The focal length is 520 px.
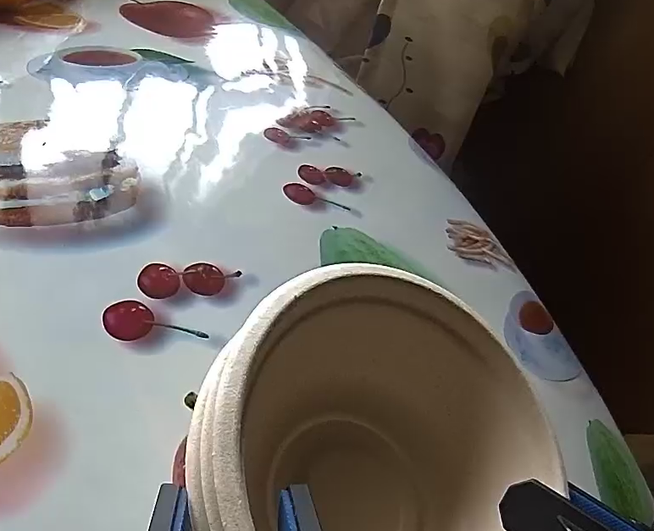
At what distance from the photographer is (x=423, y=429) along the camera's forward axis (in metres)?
0.182

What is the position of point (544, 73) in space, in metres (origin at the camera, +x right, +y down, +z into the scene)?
(0.437, -0.391, 0.923)

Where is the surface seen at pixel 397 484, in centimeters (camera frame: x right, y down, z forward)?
(2.8, 7.8, 17.8)

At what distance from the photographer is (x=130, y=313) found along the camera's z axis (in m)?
0.191

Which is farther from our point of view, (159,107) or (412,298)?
(159,107)

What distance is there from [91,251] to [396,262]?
0.546ft

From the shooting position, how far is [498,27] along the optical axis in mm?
542

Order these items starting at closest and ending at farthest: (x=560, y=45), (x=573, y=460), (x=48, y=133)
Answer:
(x=48, y=133), (x=573, y=460), (x=560, y=45)

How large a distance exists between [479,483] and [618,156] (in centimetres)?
87.4

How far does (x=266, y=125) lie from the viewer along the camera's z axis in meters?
0.335

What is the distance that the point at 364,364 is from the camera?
174 millimetres

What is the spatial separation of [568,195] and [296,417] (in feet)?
2.980

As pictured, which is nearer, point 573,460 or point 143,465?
point 143,465

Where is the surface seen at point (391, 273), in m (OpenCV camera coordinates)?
(0.021, 0.002, 0.167)

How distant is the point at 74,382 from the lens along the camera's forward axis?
0.160 meters

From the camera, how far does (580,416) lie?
0.293 m

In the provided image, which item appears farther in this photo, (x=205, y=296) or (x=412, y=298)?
(x=205, y=296)

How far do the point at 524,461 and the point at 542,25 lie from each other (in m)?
0.918

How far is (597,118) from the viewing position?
86.1cm

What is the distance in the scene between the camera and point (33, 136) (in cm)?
23.3

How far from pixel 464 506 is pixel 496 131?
960mm

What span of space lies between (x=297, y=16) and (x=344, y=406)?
2.384 ft

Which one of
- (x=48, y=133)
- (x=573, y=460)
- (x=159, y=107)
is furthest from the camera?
(x=159, y=107)
